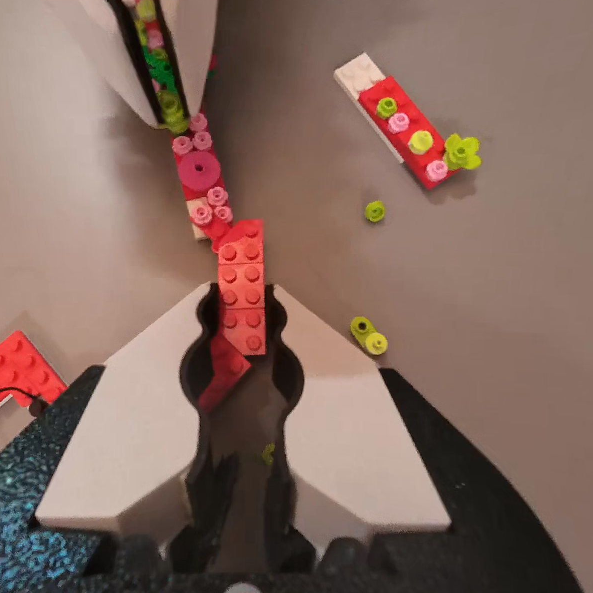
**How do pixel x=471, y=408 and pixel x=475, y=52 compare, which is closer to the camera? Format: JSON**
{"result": "pixel x=471, y=408"}

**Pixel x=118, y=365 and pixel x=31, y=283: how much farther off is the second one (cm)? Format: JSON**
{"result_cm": 5.7}

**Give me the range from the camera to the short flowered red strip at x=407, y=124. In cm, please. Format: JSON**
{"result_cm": 17.1}

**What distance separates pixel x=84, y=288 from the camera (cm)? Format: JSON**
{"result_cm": 14.8}

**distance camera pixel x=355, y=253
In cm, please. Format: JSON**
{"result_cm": 16.7}

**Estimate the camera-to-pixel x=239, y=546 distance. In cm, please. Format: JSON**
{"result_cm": 13.5}

